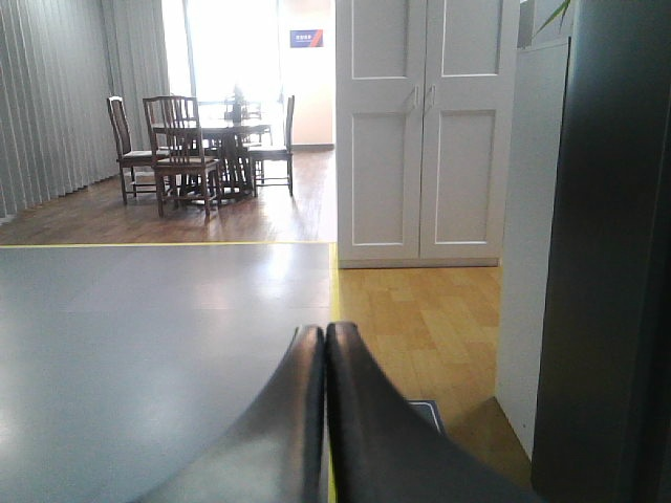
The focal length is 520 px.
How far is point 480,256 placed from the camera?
108.09 inches

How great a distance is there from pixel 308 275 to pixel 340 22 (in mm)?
1266

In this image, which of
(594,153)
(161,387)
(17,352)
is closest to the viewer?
(594,153)

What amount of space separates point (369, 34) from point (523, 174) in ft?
4.580

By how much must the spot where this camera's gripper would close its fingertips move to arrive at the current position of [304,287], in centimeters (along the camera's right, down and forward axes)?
(-8.9, 24.6, 246.9)

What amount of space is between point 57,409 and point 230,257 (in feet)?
4.781

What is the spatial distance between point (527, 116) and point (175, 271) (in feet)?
7.048

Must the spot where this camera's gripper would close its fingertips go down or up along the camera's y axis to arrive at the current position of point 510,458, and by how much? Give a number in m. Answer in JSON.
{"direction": "down", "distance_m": 0.589}

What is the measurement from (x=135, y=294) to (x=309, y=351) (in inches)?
104.34

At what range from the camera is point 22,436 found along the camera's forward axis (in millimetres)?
1614

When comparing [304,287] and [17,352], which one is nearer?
[17,352]

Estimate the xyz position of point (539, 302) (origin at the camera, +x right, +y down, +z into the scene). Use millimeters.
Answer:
(534, 171, 1282)

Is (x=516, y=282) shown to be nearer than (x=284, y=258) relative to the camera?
Yes

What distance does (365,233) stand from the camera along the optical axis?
2739mm

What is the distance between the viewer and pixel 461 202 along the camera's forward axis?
2.681 m

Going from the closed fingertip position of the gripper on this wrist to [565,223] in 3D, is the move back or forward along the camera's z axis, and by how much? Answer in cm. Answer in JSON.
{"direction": "forward", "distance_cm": 85.6}

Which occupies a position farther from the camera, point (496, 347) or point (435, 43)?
point (435, 43)

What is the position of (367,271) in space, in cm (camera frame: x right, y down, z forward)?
(24.0, 21.0, 275.0)

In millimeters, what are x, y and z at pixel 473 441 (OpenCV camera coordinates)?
(439, 607, 1517)

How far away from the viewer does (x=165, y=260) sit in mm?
3119

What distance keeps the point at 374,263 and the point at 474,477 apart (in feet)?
8.947

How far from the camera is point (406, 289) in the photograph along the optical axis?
2.502 m

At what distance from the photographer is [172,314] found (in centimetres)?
233.4

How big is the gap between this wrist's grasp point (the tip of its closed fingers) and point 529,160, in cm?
132.0

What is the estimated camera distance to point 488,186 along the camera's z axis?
2664mm

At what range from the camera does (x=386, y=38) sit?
8.123 feet

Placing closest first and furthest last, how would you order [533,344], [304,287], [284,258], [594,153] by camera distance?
[594,153] < [533,344] < [304,287] < [284,258]
